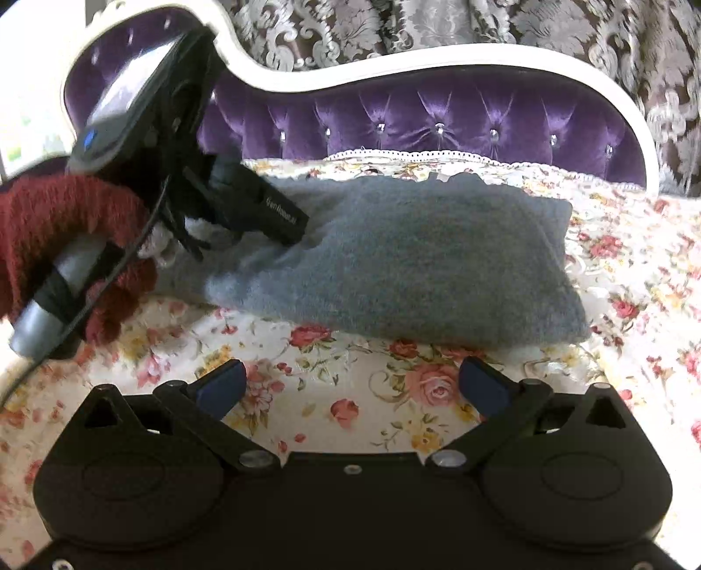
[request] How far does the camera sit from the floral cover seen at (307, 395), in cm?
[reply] That's 13.5 centimetres.
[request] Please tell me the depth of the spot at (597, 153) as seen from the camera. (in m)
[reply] The depth is 0.358 metres.
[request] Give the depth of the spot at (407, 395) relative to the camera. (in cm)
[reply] 13.1 centimetres or so.
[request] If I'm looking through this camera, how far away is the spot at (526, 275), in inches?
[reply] 6.2 inches.
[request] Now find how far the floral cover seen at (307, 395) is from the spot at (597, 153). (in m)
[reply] That's roughly 0.510 metres.
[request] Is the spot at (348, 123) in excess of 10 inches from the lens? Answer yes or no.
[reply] Yes
